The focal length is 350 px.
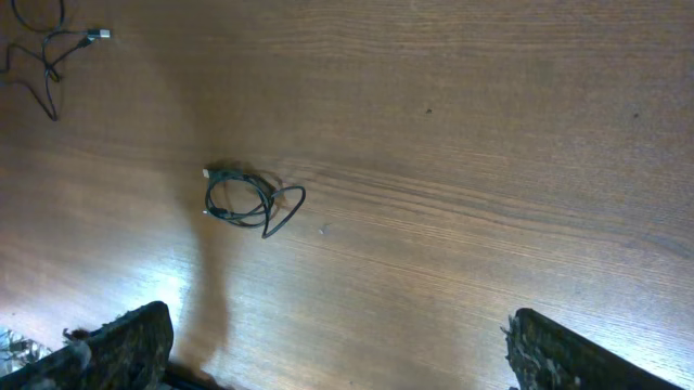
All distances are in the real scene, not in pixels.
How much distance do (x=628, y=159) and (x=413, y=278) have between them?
0.777 feet

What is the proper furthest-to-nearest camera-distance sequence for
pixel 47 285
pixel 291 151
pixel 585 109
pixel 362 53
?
pixel 47 285 > pixel 291 151 > pixel 362 53 > pixel 585 109

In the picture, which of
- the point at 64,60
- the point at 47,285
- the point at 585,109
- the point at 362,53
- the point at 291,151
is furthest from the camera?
the point at 47,285

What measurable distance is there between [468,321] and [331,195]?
8.27 inches

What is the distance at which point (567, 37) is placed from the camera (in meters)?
0.330

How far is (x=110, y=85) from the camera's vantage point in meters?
0.553

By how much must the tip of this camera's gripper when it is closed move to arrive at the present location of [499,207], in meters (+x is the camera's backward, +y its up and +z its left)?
(-0.268, 0.021, -0.161)

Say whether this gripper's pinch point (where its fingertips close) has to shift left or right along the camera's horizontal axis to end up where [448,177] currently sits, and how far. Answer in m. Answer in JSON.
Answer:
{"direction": "right", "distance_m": 0.113}

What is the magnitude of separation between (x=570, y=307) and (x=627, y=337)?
5.2 cm

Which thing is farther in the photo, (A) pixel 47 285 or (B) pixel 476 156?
(A) pixel 47 285

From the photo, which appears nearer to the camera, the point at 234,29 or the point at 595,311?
the point at 595,311

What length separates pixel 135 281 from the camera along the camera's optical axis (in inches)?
22.34

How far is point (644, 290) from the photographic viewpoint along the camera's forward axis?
1.062 ft

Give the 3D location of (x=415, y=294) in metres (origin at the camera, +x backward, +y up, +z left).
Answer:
(-0.402, -0.114, -0.082)

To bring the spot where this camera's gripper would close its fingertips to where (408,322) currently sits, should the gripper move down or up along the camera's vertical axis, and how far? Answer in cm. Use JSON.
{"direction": "down", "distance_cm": 11.4}

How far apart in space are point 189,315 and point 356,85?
1.366 feet

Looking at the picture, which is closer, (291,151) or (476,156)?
(476,156)

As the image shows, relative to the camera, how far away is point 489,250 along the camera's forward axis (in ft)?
1.214

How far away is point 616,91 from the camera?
320mm

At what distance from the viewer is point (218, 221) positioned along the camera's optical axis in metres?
0.497

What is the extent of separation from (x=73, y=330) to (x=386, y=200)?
2.090 ft

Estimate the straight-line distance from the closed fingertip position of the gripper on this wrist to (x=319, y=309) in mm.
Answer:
373

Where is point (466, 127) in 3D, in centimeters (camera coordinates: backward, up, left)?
(-36.9, 7.1, -12.9)

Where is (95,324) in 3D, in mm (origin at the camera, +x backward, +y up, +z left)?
(-611, -228, 434)

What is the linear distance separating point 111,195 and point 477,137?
0.562 metres

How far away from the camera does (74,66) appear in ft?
1.901

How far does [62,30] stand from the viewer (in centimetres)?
58.2
